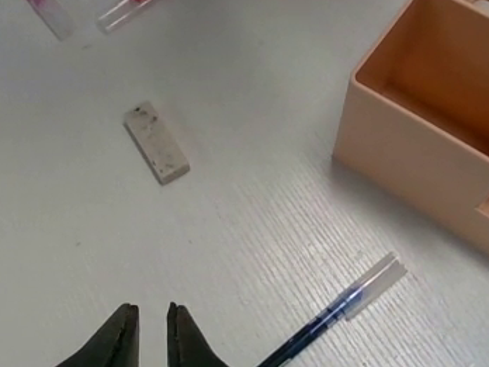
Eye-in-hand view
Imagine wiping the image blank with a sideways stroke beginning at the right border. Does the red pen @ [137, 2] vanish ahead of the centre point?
no
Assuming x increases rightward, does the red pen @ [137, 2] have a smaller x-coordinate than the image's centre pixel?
yes
